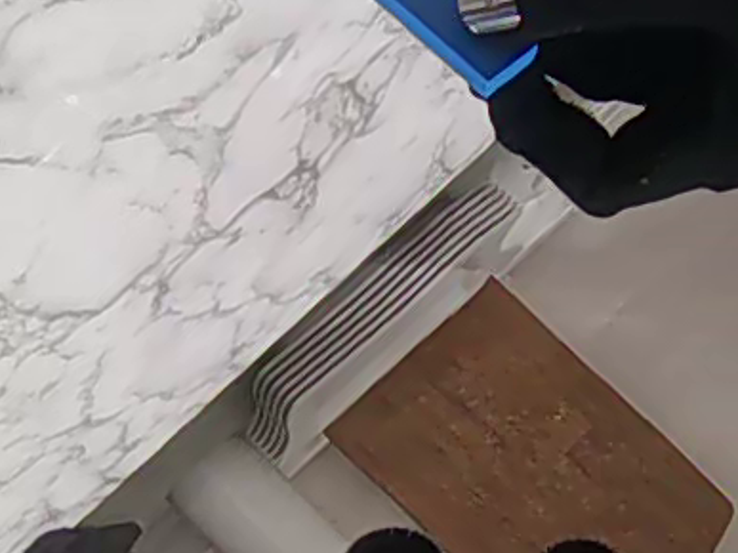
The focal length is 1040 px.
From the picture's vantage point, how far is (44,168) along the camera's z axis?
0.299 metres

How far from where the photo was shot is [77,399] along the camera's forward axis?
0.467m

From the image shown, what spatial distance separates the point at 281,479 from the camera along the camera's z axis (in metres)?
0.714

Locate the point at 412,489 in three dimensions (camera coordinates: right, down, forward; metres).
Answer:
(0.032, 0.146, 0.710)

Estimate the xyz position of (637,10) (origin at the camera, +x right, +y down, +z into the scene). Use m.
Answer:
(0.065, -0.063, 0.245)

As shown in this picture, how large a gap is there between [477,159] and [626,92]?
1.491ft

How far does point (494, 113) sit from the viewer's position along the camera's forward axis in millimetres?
287

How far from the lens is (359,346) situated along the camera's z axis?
0.718 m

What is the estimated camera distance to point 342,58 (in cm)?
40.3

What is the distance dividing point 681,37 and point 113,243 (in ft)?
0.661

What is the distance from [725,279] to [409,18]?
1.785 ft

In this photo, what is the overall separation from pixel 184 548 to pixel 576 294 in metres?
0.322

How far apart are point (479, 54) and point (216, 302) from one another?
0.283m

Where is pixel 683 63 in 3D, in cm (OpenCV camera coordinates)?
(8.5, -5.7, 27.5)

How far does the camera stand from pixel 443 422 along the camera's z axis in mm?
726

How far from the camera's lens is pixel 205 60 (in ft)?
1.054

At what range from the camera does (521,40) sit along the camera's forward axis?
0.871 ft
